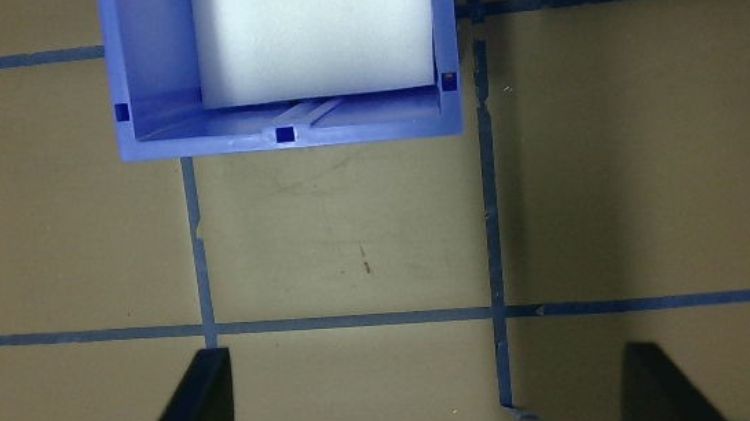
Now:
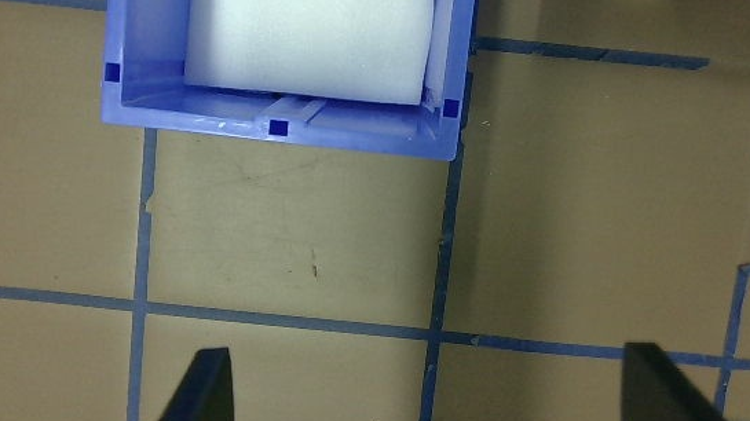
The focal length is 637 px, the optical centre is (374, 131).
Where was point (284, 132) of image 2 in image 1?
[291, 138]
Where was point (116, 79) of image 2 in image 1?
[127, 118]
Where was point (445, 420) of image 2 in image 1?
[526, 395]
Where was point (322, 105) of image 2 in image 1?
[337, 103]
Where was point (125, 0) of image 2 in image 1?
[120, 41]
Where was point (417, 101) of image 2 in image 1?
[431, 80]
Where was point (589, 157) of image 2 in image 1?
[623, 103]
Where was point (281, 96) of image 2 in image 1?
[297, 103]
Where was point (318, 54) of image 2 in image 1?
[324, 54]
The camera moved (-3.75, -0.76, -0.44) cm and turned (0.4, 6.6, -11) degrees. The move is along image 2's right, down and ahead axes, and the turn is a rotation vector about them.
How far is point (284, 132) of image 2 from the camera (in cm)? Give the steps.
Match in image 1: (291, 138)
Lens distortion: small
Corrected for the turn = (291, 138) rotated by (-0.4, -6.6, 11) degrees = (215, 119)
Disparity in x = 215 − 284 = -69 px
Pixels from centre = 215 − 374 = -159 px
Depth = (focal length × move right − pixels from centre × move ahead) ÷ disparity = (637 × (-3.75) − (-159) × (-0.44)) ÷ (-69) = (-2388.75 − 69.96) ÷ (-69) = -2458.71 ÷ (-69) = 35.6 cm
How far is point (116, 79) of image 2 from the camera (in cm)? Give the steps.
Match in image 1: (127, 118)
Lens distortion: small
Corrected for the turn = (127, 118) rotated by (-0.4, -6.6, 11) degrees = (46, 65)
Disparity in x = 46 − 116 = -70 px
Pixels from centre = 46 − 374 = -328 px
Depth = (focal length × move right − pixels from centre × move ahead) ÷ disparity = (637 × (-3.75) − (-328) × (-0.44)) ÷ (-70) = (-2388.75 − 144.32) ÷ (-70) = -2533.07 ÷ (-70) = 36.2 cm
